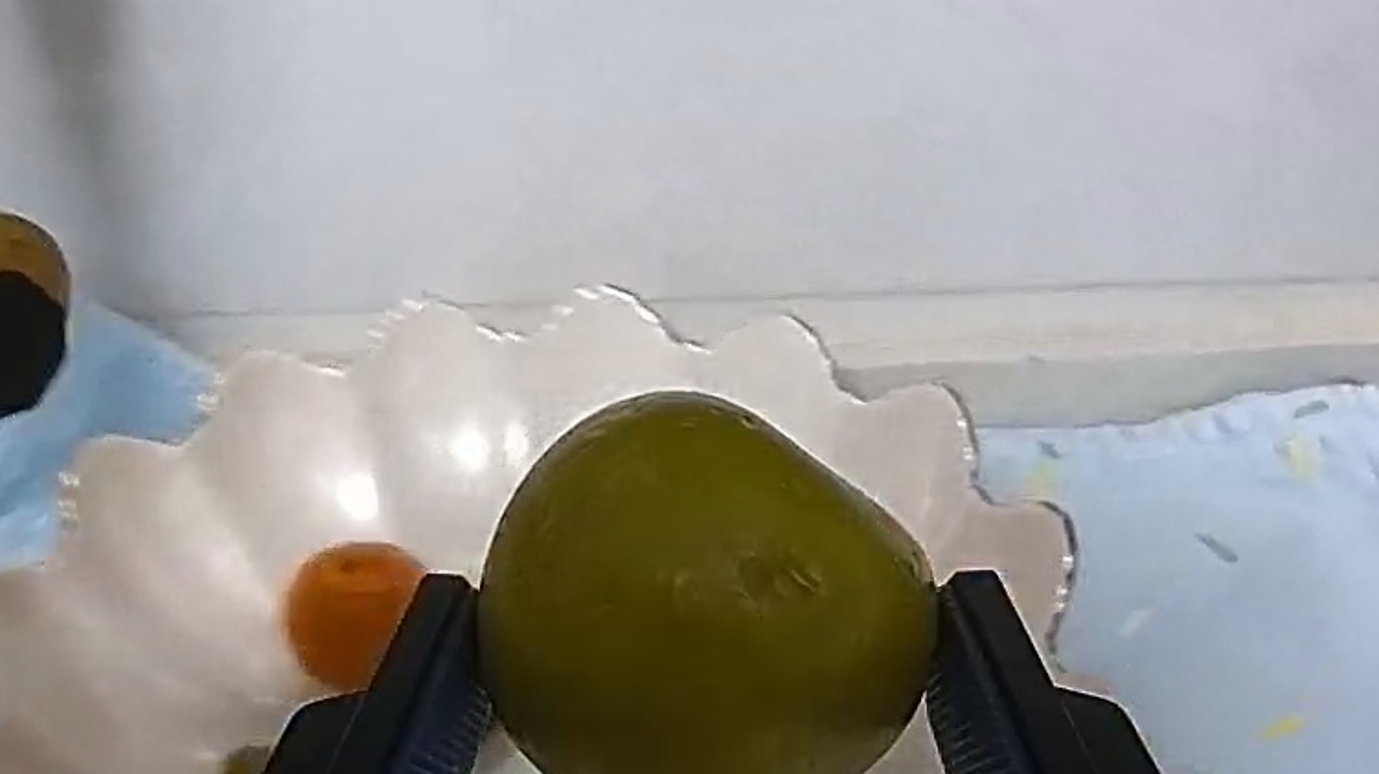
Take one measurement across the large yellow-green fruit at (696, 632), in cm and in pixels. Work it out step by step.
True size ≈ 4.4 cm
Edges: (516, 495), (870, 764)
Size in pixels = sqrt((870 - 516)^2 + (764 - 495)^2) = 445 px
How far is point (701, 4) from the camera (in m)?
0.344
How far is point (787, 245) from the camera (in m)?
0.387
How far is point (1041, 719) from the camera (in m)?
0.089
